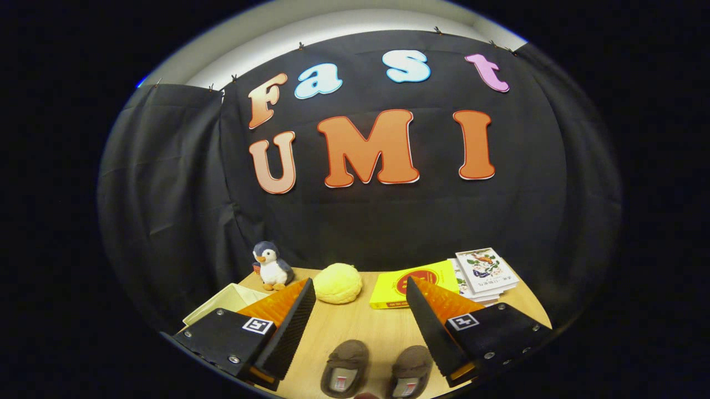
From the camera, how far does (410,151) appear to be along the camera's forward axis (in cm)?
61.8

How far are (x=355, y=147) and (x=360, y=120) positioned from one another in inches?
4.98

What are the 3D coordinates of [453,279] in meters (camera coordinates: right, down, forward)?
(0.262, 0.237, 0.431)

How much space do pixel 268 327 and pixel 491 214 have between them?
787 millimetres

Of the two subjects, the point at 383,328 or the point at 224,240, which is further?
the point at 224,240

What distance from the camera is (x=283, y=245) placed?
37.42 inches

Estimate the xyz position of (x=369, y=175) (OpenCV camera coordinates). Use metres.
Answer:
(0.033, -0.137, 0.683)

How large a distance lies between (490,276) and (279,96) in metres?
1.244

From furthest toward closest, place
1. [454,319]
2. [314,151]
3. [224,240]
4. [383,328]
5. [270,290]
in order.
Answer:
[224,240] → [314,151] → [270,290] → [383,328] → [454,319]

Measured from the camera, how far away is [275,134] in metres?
0.765

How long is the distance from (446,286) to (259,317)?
0.483 metres

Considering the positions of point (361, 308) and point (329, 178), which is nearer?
point (361, 308)

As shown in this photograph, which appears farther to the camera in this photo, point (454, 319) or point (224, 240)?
point (224, 240)

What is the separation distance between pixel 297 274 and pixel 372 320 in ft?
1.403

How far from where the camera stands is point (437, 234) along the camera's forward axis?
2.219 feet

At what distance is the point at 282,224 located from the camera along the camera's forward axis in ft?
2.942

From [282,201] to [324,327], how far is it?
68.3cm

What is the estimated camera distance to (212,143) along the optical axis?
810mm

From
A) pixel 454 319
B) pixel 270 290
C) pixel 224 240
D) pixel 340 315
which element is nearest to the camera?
pixel 454 319

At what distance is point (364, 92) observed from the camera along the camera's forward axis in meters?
0.596

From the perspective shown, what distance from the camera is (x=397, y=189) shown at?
2.202 feet

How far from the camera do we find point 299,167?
0.766 m

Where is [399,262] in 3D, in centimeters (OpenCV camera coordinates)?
(16.6, 28.1, 74.8)
